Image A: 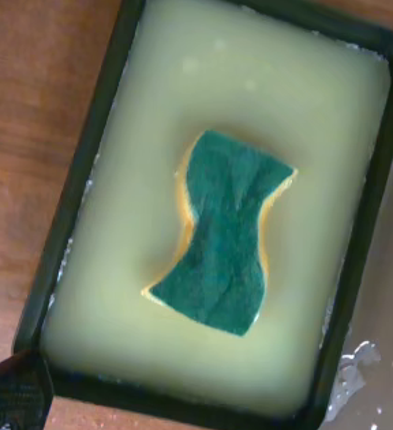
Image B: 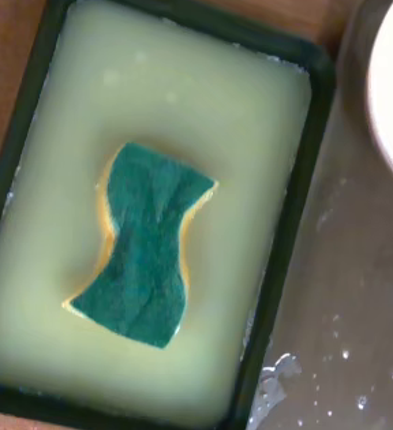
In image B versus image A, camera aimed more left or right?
right
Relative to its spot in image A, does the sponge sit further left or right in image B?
left
